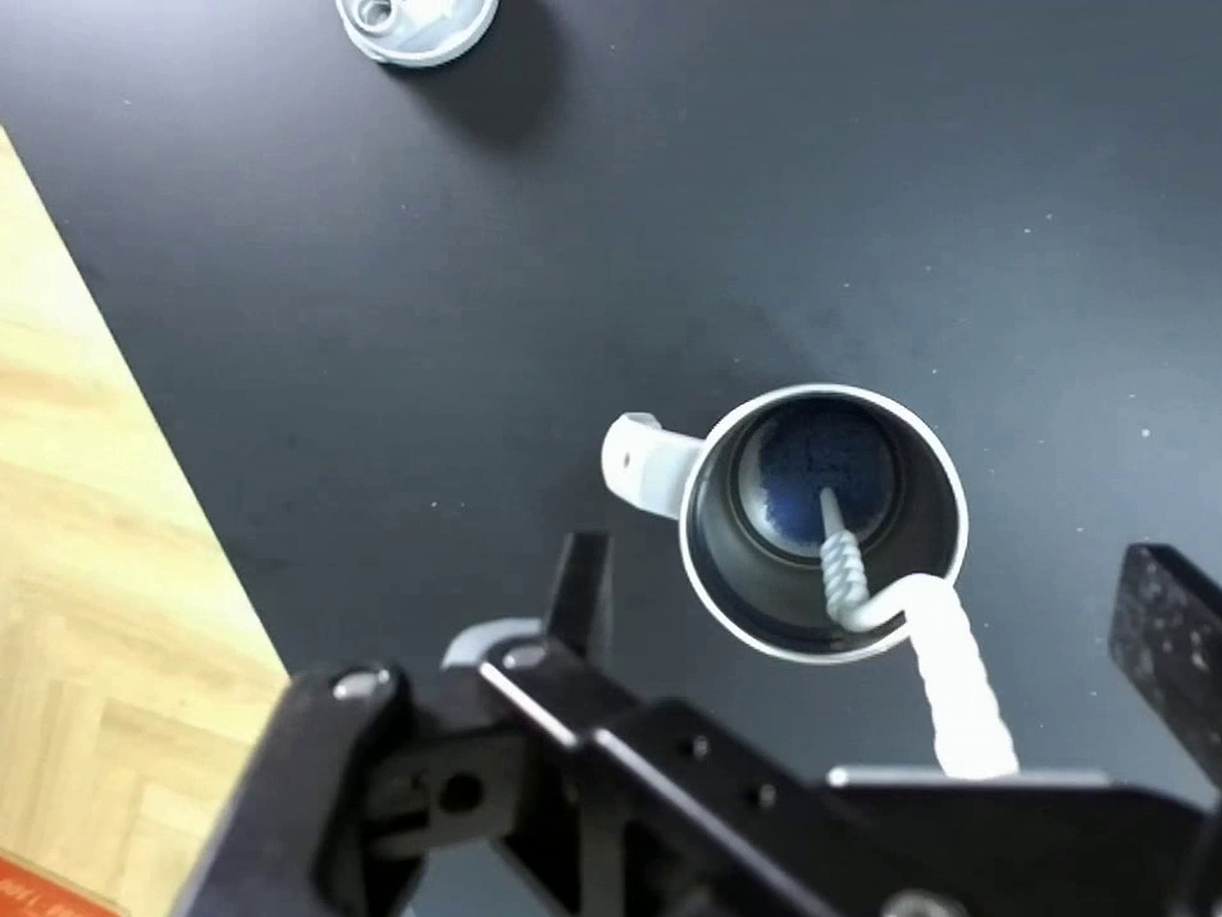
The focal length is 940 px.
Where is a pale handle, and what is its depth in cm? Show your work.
Location: (650, 456)
Edges: (632, 503), (660, 423)
Size in the image = sqrt((660 - 632)**2 + (503 - 423)**2) = 85 px
Actual size ~ 2.8 cm
Distance from the camera = focal length * actual size / size in the image = 940 * 2.8 / 85 = 31.0 cm
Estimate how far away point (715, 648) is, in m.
0.525
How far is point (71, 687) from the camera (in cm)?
140.3
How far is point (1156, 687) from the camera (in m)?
0.147
